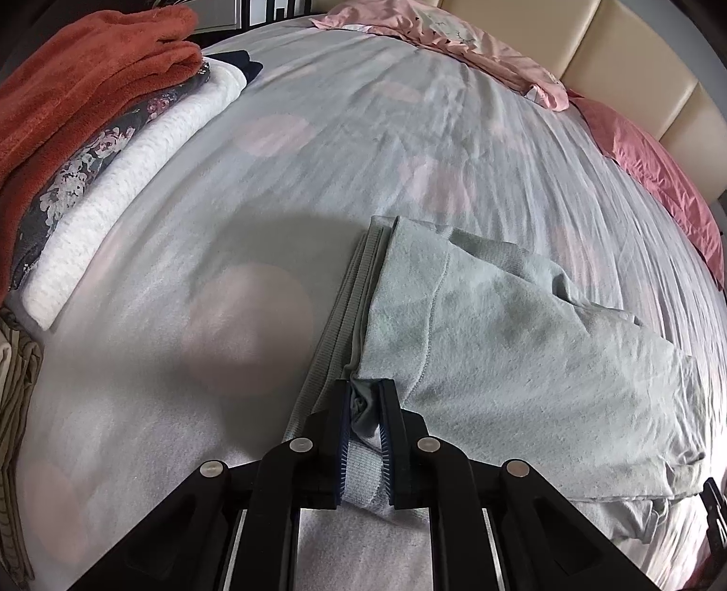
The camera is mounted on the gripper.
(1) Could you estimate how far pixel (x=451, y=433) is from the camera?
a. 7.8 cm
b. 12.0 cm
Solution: b. 12.0 cm
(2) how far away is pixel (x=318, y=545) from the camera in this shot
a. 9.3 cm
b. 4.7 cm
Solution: a. 9.3 cm
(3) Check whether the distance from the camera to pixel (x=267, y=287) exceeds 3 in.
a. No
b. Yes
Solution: b. Yes
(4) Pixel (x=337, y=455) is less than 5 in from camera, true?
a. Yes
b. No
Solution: a. Yes
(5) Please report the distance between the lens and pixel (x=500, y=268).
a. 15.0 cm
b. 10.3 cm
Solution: a. 15.0 cm
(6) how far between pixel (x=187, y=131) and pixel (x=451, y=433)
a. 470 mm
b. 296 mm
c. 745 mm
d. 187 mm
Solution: b. 296 mm
